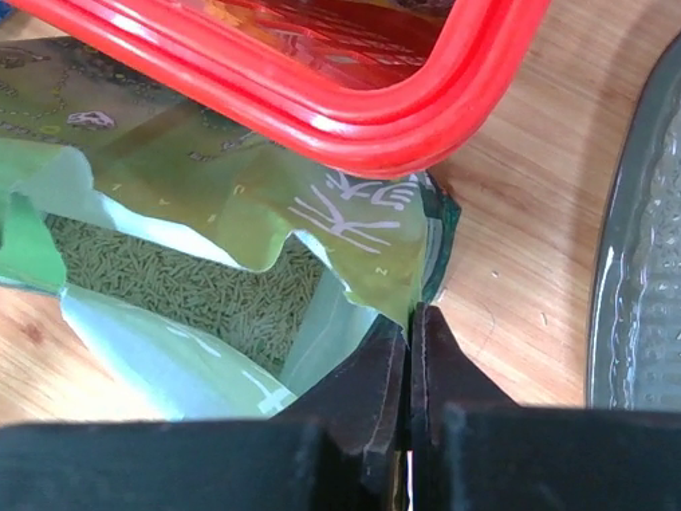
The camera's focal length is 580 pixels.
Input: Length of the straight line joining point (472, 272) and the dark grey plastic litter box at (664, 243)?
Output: Roughly 0.118 metres.
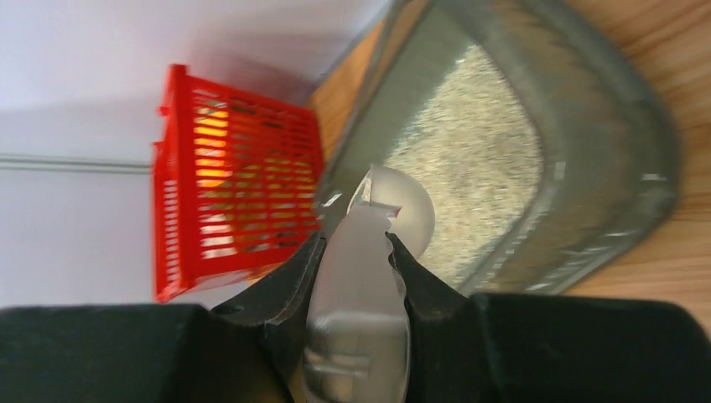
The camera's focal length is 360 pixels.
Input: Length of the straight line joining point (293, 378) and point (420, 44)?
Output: Roughly 0.326 metres.
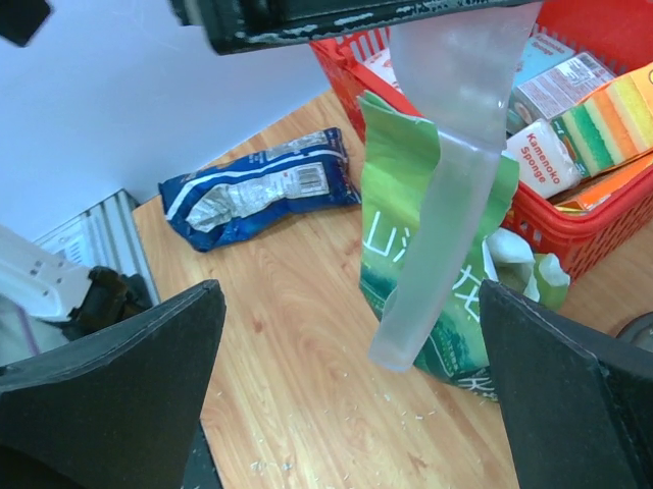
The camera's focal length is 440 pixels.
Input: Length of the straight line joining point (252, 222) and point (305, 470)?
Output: Roughly 0.338 metres.
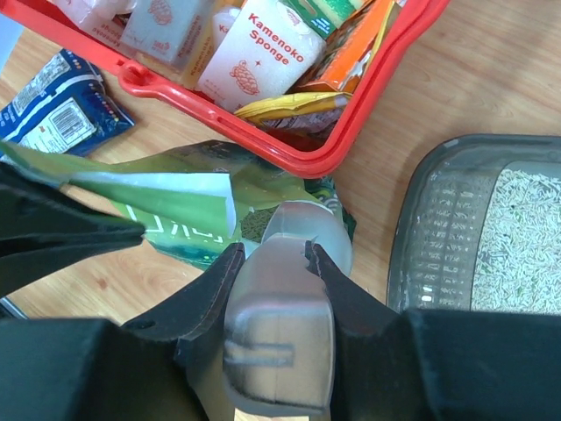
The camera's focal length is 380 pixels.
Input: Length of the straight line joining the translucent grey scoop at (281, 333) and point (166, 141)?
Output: Roughly 0.464 metres.
